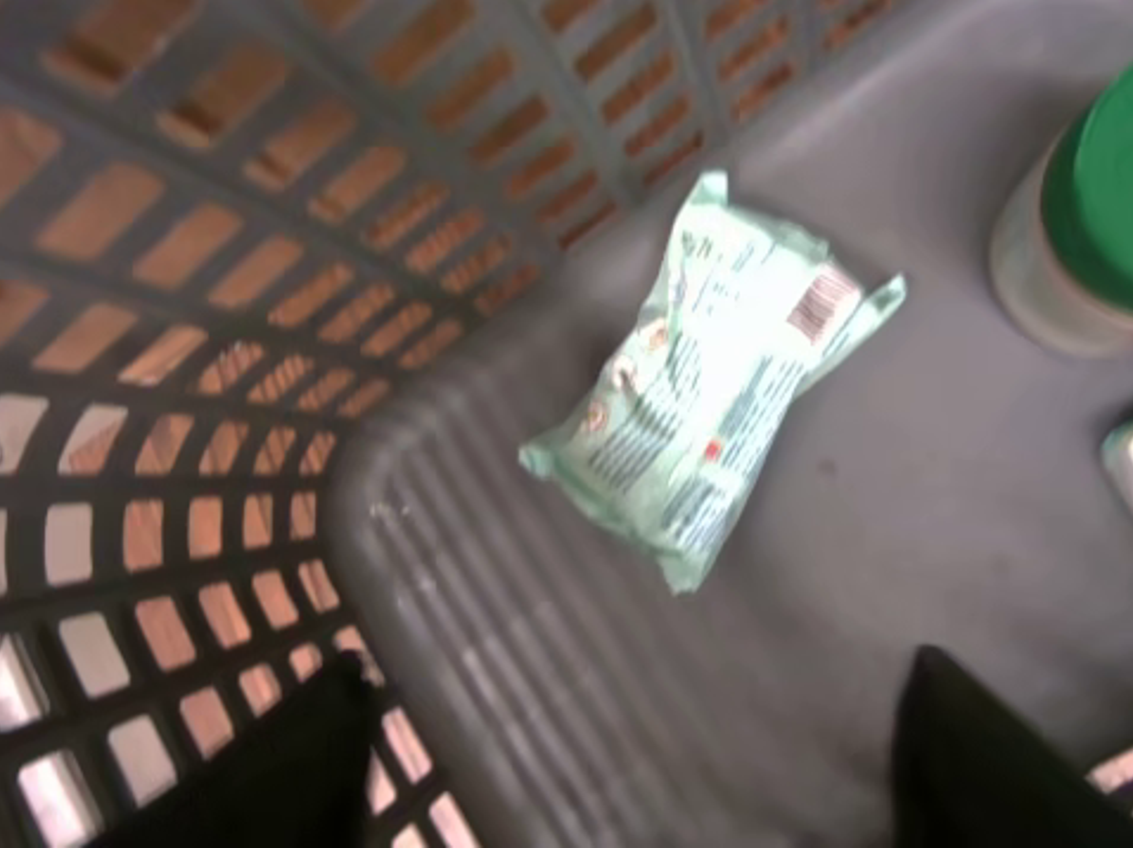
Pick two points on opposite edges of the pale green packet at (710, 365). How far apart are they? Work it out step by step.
Actual size ≈ 12.2 cm
Endpoints: (598, 522), (807, 231)
Size in pixels = √((807 − 598)² + (522 − 231)²) = 358 px
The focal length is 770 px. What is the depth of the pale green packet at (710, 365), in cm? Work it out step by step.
Distance = focal length × actual size ÷ size in pixels = 770 × 12.2 ÷ 358 = 26.2 cm
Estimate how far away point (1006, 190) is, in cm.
25.6
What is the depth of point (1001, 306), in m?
0.255
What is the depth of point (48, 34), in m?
0.121
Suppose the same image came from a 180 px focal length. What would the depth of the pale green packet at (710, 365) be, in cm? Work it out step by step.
Distance = focal length × actual size ÷ size in pixels = 180 × 12.2 ÷ 358 = 6.1 cm
